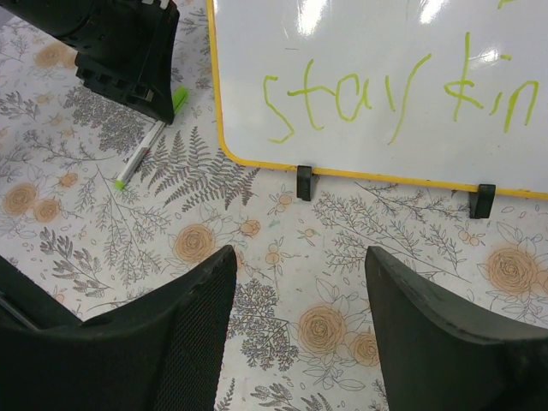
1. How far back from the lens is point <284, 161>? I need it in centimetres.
roughly 34.7 centimetres
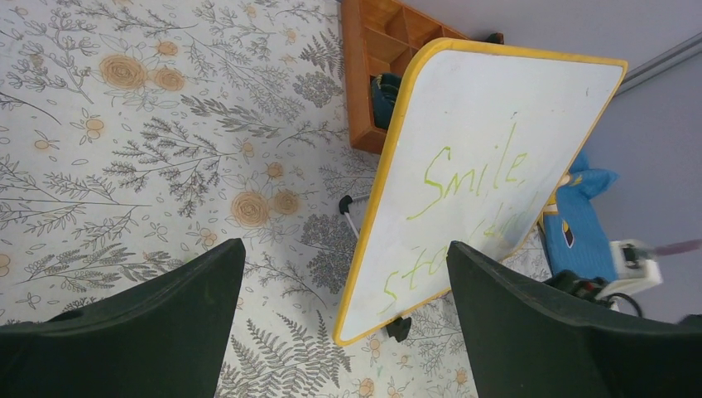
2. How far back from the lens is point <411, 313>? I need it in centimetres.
roughly 42.7 centimetres
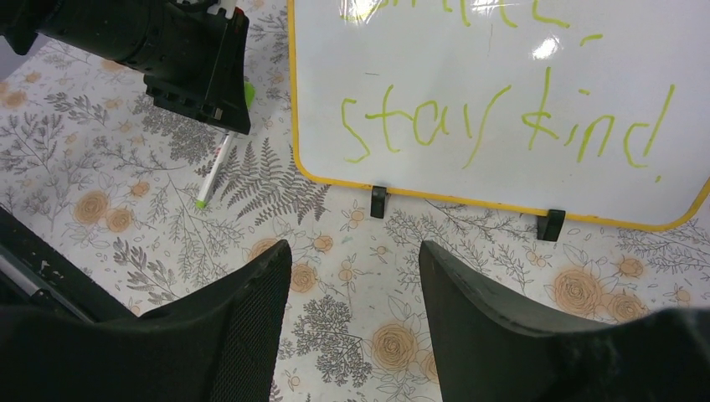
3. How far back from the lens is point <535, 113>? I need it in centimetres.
roughly 28.2 centimetres
